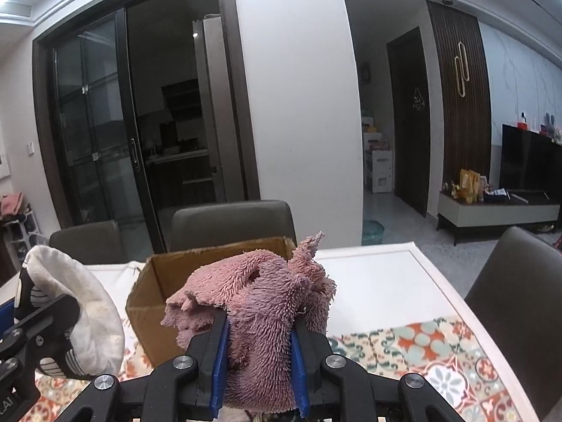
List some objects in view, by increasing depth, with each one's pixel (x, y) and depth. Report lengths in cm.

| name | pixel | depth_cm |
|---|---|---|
| cardboard box | [163, 275] | 42.4 |
| gray chair | [213, 225] | 76.6 |
| gray chair | [99, 243] | 77.9 |
| teal trash bin | [373, 231] | 180.7 |

